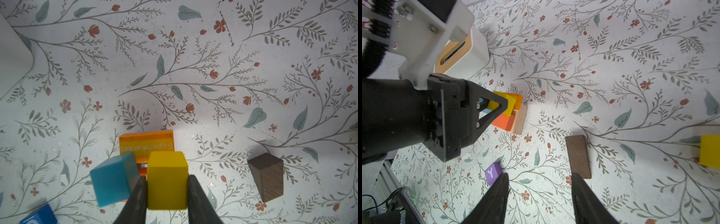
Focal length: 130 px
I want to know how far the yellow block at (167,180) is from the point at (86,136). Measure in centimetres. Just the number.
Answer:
14.4
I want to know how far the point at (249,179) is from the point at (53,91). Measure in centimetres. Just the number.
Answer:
29.5
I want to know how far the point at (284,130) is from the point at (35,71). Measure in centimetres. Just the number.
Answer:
35.3
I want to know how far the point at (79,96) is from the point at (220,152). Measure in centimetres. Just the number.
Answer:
20.8
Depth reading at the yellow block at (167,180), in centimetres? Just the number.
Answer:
8.8
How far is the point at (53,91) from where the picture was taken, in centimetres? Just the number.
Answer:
17.6
